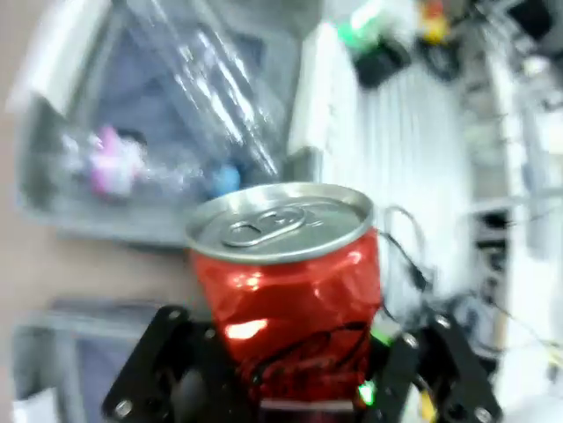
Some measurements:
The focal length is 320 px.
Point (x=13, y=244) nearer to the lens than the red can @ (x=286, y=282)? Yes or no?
No
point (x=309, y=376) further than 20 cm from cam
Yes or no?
No
